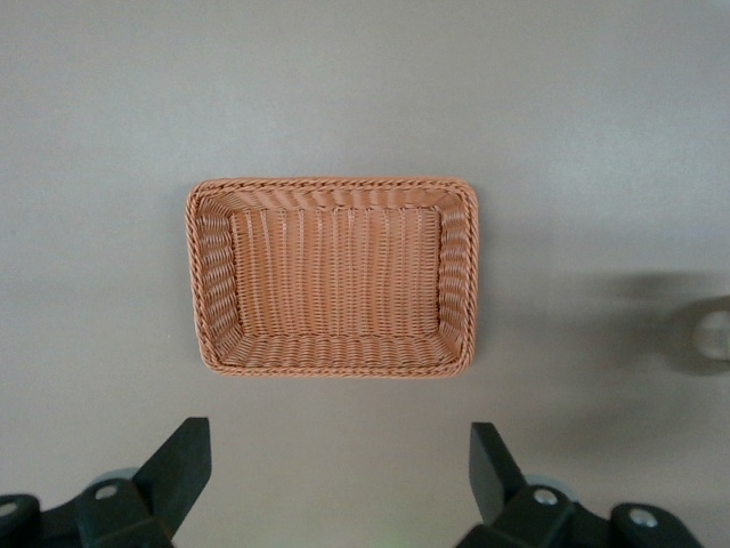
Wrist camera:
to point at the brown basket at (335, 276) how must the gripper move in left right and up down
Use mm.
left by 34 millimetres, up by 27 millimetres
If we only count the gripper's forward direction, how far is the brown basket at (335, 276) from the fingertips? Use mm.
431 millimetres
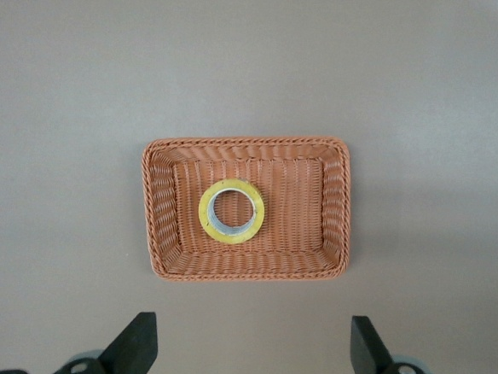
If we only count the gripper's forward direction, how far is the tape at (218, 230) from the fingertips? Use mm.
409 millimetres
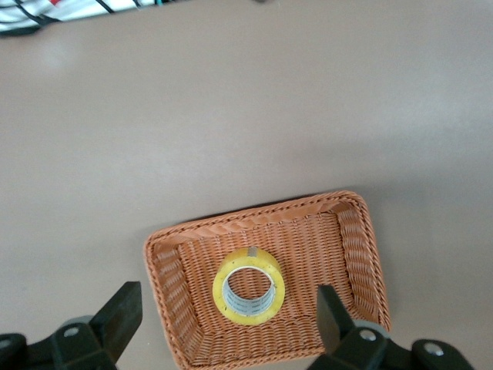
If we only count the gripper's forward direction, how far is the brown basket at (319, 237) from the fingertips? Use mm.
332 millimetres
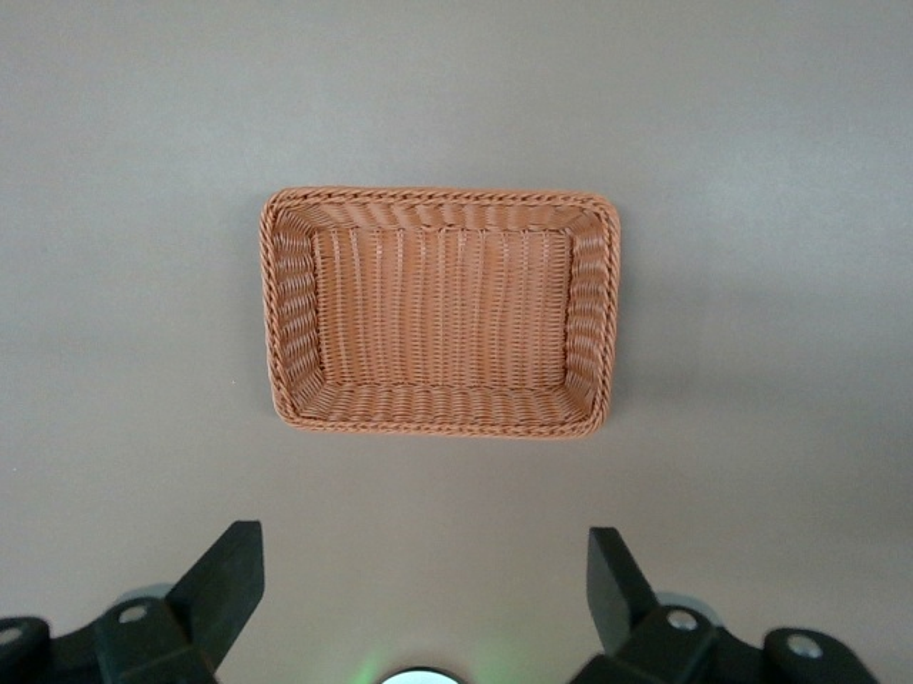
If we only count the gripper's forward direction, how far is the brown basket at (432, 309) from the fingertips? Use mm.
444 millimetres
